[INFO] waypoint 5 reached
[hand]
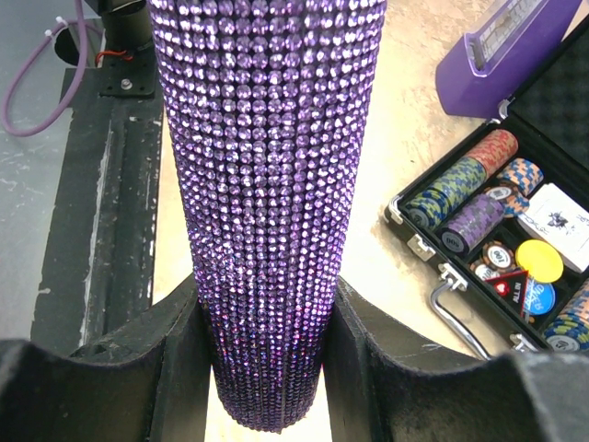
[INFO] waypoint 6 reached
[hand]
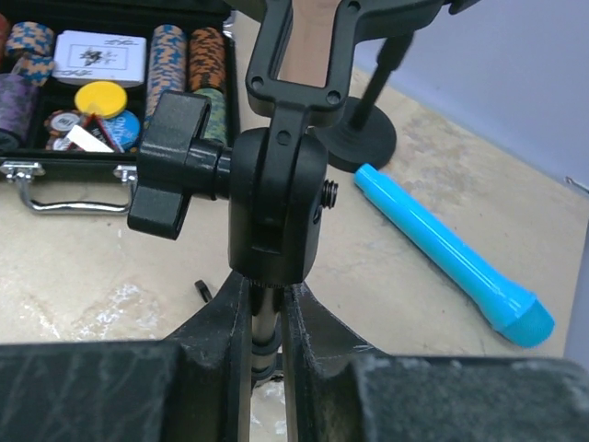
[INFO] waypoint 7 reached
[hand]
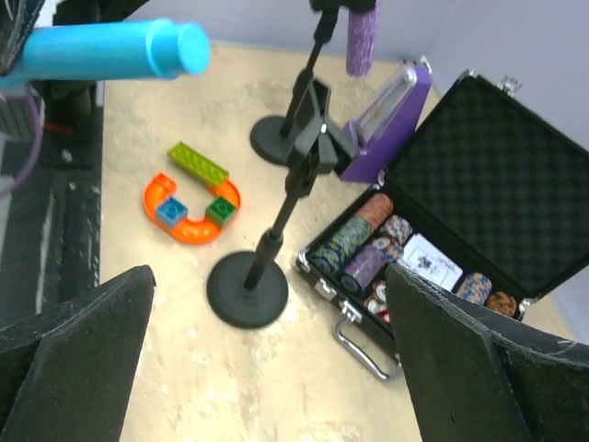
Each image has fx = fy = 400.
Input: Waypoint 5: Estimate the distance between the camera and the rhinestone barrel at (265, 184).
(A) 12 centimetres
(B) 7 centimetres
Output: B
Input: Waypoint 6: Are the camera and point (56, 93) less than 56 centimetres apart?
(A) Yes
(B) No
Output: A
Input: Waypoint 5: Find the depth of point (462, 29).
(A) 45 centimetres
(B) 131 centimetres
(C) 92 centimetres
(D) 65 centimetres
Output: D
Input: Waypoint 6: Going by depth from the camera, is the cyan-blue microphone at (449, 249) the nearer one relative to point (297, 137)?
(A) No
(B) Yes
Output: A
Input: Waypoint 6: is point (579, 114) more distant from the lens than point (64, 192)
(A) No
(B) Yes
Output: B
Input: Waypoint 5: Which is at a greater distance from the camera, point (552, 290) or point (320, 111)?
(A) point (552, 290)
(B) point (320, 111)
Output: A
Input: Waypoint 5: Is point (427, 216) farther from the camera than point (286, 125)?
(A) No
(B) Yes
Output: B
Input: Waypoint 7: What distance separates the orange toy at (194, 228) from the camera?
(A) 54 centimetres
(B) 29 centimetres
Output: A
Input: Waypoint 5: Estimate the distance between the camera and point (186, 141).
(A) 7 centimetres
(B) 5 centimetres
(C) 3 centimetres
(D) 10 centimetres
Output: A
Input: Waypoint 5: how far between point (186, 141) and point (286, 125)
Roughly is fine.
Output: 2 centimetres.
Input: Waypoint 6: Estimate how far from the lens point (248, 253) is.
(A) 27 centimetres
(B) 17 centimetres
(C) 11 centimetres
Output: C
